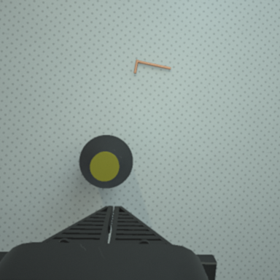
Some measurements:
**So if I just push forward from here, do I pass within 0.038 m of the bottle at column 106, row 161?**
yes

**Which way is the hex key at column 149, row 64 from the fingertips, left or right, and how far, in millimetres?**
45 mm to the right

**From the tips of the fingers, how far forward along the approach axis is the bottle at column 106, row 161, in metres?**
0.085 m

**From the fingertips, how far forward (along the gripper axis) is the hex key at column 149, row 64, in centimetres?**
28.6 cm

